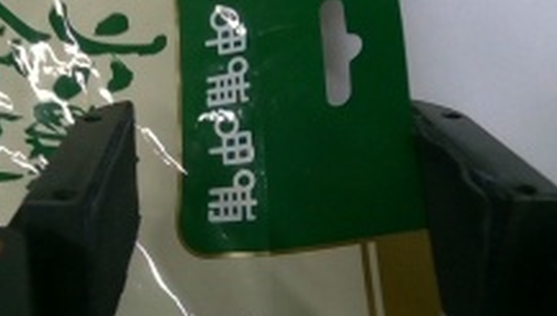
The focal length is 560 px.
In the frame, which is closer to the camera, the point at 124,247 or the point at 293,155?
the point at 124,247

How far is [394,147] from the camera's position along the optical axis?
0.338ft

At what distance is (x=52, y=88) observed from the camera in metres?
0.118

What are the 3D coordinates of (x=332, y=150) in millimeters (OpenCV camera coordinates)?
(10, -2, 108)

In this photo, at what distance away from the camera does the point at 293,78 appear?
0.113 metres

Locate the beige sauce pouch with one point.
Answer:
[62, 114]

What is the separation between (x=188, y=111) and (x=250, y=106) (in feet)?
0.045

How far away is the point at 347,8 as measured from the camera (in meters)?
0.114

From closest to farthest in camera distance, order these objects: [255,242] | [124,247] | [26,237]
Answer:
1. [26,237]
2. [124,247]
3. [255,242]

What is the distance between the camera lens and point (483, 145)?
0.084 m

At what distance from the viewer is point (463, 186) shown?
78mm

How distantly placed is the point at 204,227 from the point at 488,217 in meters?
0.055

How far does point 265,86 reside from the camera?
0.373ft

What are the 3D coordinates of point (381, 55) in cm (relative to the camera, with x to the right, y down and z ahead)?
(2.0, -2.0, 11.0)

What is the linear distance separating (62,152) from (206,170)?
39mm

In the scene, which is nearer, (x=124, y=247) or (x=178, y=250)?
(x=124, y=247)

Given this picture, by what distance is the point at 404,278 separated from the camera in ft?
0.307

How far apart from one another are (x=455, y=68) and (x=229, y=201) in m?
0.060
